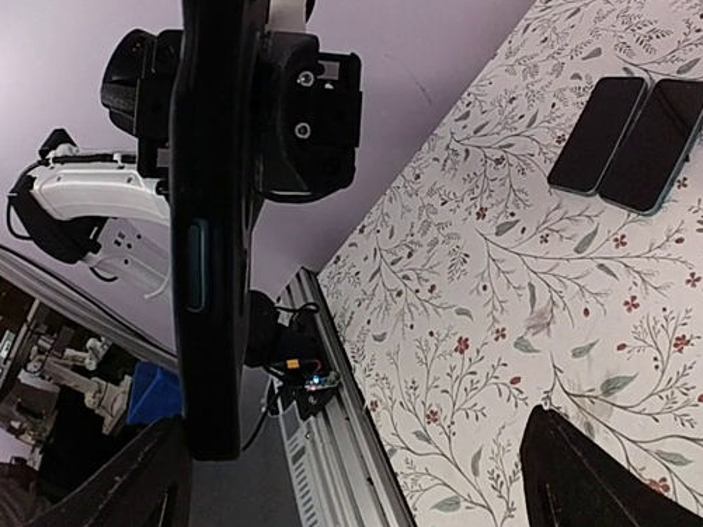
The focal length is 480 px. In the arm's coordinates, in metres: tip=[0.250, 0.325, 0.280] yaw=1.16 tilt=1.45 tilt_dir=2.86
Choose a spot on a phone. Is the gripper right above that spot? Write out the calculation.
Phone: pixel (646, 167)
Where the gripper would land: (680, 522)
Error right in the image ≈ 0.108 m (as if seen from straight overhead; perspective puts the point's pixel left of the landing spot)
Error up in the image ≈ 0.272 m
Image right, in the arm's axes = (cos(yaw), sin(yaw)) = (cos(1.16), sin(1.16)) = (0.399, 0.917)
Image up, in the arm's axes = (-sin(yaw), cos(yaw)) = (-0.917, 0.399)
Move = error right × image right + error up × image up = 0.108 × (0.399, 0.917) + 0.272 × (-0.917, 0.399) = (-0.206, 0.208) m
New position = tip + move = (0.250, 0.325) + (-0.206, 0.208) = (0.044, 0.533) m
Length of the move = √((-0.206)² + 0.208²) = 0.293 m
Lined up (within 0.02 m)? 0.293 ≥ 0.02, so no
